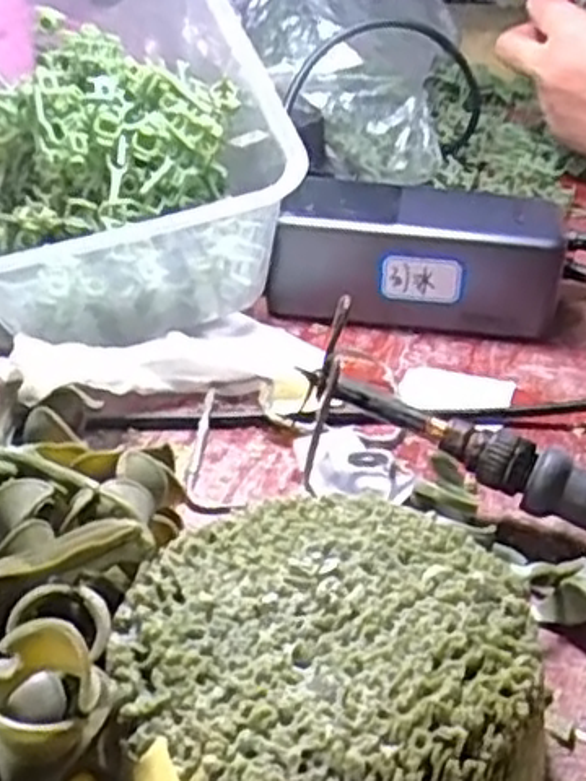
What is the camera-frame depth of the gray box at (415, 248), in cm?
44.3
